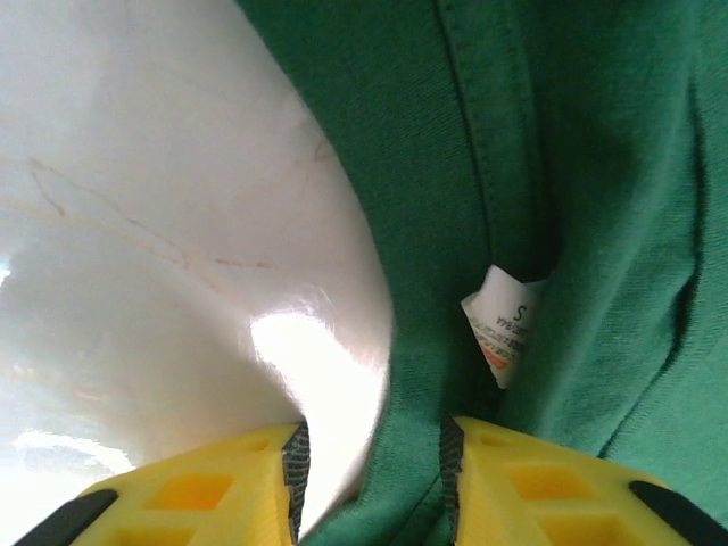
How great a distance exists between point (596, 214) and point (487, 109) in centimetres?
2.5

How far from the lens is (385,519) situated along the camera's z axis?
0.361ft

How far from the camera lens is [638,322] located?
89 millimetres

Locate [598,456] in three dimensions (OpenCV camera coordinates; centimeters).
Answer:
(5.9, 4.7, 11.2)

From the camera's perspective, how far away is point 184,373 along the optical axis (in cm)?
7.6

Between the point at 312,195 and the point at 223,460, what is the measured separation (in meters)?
0.045

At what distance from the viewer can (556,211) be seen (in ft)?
0.249

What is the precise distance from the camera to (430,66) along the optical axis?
0.061m

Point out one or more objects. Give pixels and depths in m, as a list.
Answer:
- green t-shirt (570, 171): 0.071 m
- white size label (509, 325): 0.079 m

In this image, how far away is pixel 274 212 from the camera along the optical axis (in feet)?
0.217

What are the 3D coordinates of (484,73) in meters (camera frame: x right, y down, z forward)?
(0.017, -0.028, 0.062)

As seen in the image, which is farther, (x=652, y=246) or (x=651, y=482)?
(x=652, y=246)

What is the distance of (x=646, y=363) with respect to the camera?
0.095 m

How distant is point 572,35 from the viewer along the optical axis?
61 millimetres

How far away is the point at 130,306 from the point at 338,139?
40 millimetres

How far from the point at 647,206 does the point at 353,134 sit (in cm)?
4.8

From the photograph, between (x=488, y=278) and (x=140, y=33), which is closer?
(x=140, y=33)

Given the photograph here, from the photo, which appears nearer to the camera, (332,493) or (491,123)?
(491,123)
